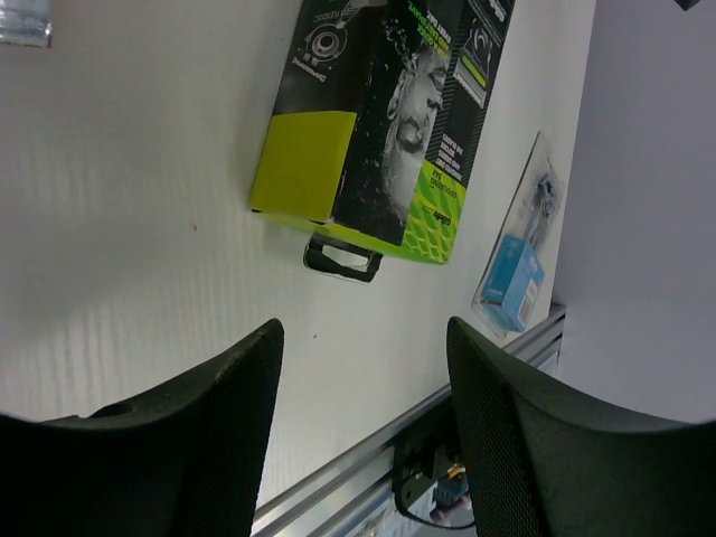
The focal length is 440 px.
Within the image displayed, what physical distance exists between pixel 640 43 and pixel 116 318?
0.625m

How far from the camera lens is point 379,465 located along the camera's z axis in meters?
0.327

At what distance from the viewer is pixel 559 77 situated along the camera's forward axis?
44.9 centimetres

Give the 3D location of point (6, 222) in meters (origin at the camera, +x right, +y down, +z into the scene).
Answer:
(-0.110, -0.015, 0.133)

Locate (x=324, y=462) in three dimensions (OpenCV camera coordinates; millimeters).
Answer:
(-25, 123, 279)

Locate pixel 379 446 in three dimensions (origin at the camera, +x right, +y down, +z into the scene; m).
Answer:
(0.011, 0.130, 0.322)

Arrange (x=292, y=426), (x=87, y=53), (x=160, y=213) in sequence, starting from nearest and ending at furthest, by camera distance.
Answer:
(x=87, y=53), (x=160, y=213), (x=292, y=426)

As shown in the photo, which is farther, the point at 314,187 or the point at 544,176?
the point at 544,176

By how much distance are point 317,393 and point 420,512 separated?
0.220 m

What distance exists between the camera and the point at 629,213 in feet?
1.833

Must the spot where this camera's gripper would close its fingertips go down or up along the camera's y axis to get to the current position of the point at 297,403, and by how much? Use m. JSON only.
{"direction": "down", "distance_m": 0.057}

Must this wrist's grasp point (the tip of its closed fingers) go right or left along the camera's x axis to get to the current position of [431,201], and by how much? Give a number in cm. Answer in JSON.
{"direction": "right", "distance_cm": 3.4}

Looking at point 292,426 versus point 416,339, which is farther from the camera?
point 416,339

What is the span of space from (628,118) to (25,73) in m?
0.609

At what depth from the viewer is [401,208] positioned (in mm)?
196

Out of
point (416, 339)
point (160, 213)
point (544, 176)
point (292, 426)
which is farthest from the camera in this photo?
point (544, 176)

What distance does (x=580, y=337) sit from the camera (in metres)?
0.628

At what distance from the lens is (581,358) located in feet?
2.076

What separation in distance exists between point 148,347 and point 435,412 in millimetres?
259

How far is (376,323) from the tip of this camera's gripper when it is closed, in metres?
0.143

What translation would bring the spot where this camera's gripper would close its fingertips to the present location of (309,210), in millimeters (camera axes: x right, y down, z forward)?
(-20, -42, 23)

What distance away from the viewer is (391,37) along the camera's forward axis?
169mm

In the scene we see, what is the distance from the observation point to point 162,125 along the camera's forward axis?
0.532 ft

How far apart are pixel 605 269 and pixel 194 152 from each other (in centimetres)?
57.5

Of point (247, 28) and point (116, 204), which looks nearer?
point (116, 204)

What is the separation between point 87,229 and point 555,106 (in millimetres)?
452

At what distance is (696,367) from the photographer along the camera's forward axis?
0.545 meters
